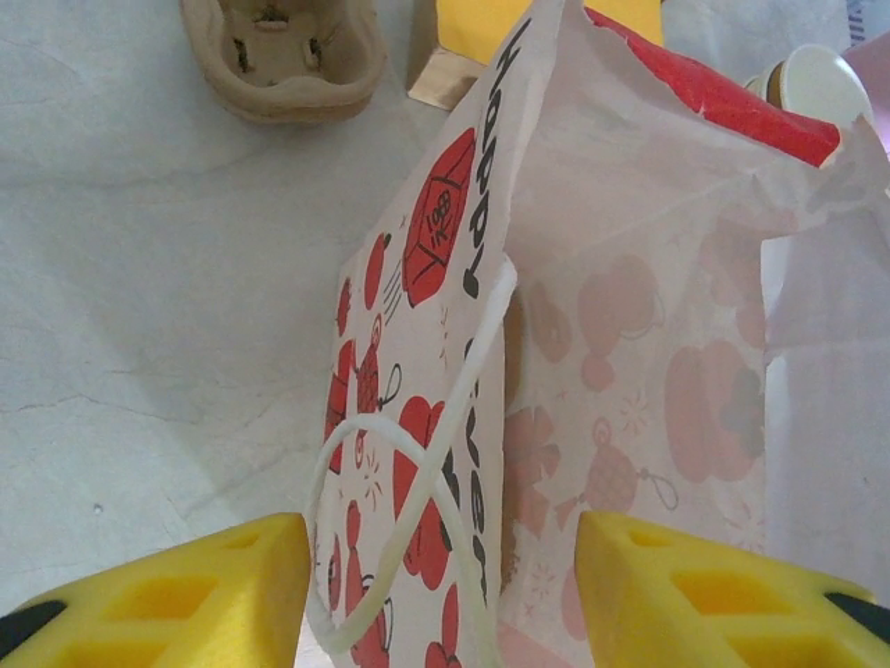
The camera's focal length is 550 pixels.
To be level with the brown cup carrier at (x=285, y=61), the gripper must still advance 31.0 cm.
In the wrist camera image, the vertical offset of the brown cup carrier at (x=285, y=61) from the gripper's pointing line is 7.8 cm up.
Taken left-right from the claw, the brown cup carrier at (x=285, y=61) is located 9.4 cm left.
